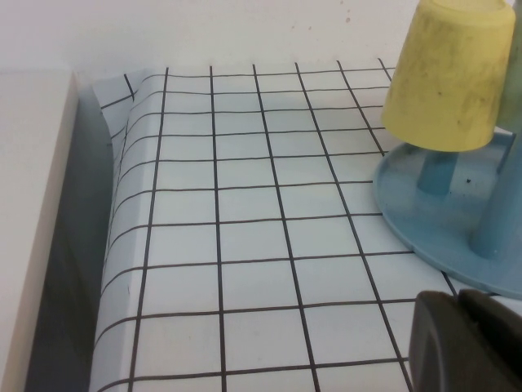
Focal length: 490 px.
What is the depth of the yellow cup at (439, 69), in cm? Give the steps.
Actual size ≈ 6.7 cm
Edge pixels: (398, 61), (503, 82)
Apparent size = √((503 − 398)² + (82 − 61)²) = 107 px
Depth = focal length × actual size ÷ apparent size = 490 × 6.7 ÷ 107 = 30.7 cm
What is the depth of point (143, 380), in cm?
27.1
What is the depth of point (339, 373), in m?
0.274
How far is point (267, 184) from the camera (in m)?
0.403
